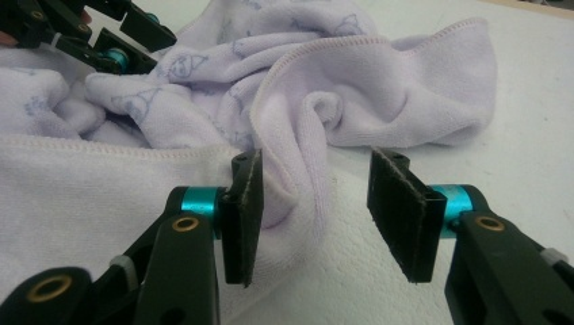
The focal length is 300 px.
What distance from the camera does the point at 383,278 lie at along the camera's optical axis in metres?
0.135

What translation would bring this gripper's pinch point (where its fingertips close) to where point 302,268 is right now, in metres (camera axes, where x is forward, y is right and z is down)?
(0.025, -0.001, 0.043)

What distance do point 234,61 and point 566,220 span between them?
20.6 centimetres

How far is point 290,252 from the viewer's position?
116 mm

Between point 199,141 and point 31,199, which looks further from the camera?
point 199,141

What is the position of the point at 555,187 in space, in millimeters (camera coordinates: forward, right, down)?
(164, 151, 14)

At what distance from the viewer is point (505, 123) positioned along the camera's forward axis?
195 millimetres

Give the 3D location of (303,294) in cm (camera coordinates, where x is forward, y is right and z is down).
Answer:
(13.2, 0.8, 6.0)

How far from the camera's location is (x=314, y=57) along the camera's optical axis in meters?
0.162

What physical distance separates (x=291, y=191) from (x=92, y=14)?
32.3 centimetres

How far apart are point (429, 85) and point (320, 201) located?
10.1 centimetres

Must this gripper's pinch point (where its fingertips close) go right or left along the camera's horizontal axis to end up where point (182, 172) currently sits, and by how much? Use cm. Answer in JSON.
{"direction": "left", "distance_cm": 5.2}

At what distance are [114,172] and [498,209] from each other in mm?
186

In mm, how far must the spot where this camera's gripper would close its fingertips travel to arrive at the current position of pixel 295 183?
23

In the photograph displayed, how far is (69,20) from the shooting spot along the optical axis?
0.590ft

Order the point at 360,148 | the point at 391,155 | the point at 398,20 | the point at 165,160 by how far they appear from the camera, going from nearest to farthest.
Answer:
the point at 391,155 → the point at 165,160 → the point at 360,148 → the point at 398,20

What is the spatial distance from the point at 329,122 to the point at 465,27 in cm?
9.5

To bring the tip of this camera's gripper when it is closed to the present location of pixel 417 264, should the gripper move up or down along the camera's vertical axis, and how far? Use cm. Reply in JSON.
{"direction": "down", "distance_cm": 2.0}

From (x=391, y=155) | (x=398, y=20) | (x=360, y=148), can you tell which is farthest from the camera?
(x=398, y=20)

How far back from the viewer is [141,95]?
0.533ft

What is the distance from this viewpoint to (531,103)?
0.679 feet

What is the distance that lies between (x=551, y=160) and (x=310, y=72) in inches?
6.06

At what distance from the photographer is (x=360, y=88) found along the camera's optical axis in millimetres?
170

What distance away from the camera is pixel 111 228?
4.59 inches

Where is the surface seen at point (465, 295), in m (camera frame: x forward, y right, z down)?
(0.066, 0.041, 0.030)

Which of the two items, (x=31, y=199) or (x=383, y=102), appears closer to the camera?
(x=31, y=199)
